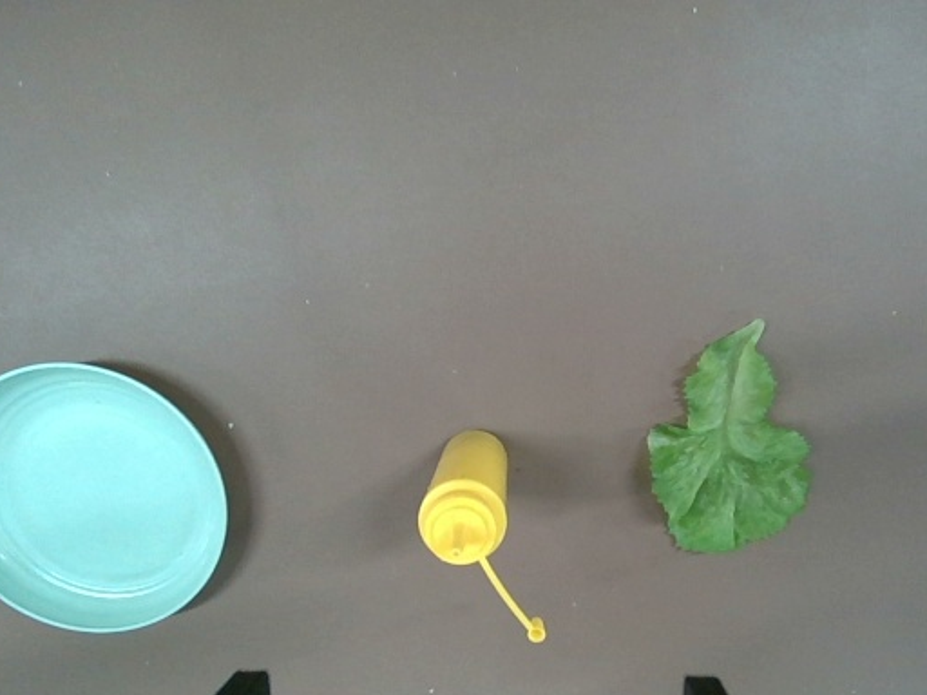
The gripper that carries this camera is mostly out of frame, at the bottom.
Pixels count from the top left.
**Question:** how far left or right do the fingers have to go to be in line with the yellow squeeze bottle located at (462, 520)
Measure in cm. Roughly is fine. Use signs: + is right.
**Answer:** -2

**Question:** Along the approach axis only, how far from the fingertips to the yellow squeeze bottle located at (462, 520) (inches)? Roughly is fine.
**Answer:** 8

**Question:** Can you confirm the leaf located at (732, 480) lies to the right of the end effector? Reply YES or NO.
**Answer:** YES.

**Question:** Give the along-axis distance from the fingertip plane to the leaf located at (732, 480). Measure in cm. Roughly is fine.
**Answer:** 34

